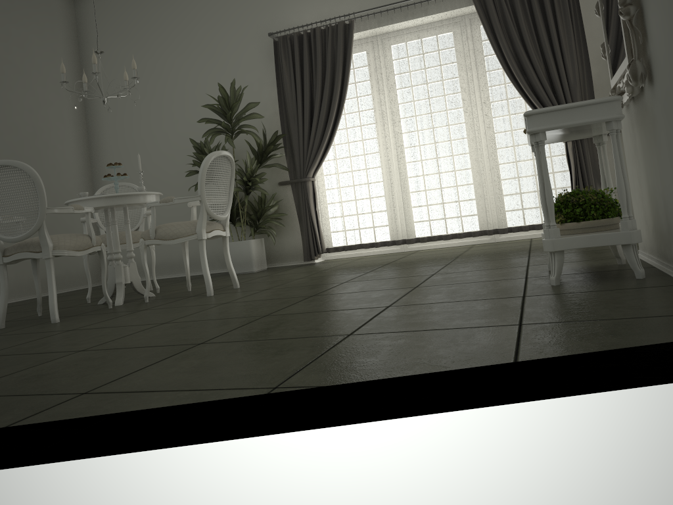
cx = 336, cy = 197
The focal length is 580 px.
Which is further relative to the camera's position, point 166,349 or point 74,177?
point 74,177

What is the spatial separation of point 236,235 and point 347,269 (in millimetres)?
2292

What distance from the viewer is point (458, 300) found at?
2.54 meters

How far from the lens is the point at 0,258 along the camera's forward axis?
12.4 feet

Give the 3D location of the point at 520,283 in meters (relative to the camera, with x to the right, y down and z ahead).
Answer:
(0.90, 0.42, 2.85)

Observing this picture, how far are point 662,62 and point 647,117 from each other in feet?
1.57

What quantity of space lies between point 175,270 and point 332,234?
7.09 ft

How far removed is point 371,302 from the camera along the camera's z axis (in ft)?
9.23

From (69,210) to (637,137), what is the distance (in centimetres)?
344

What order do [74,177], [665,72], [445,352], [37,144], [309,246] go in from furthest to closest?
[74,177] > [37,144] > [309,246] > [665,72] > [445,352]

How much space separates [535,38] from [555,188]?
149 centimetres

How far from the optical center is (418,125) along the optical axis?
6235 mm

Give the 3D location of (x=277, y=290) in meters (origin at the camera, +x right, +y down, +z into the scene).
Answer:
(-0.41, 0.64, 4.00)

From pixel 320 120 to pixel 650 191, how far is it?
3.97 metres

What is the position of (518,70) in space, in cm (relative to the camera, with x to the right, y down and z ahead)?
(178, -124, 566)

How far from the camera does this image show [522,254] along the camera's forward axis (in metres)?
4.43

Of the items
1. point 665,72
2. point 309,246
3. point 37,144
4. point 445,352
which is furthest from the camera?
point 37,144

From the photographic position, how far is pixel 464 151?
19.7ft

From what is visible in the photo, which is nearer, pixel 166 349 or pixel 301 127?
pixel 166 349

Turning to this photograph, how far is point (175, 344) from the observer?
2.33m

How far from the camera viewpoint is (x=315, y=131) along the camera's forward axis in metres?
6.34

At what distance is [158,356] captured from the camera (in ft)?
6.95
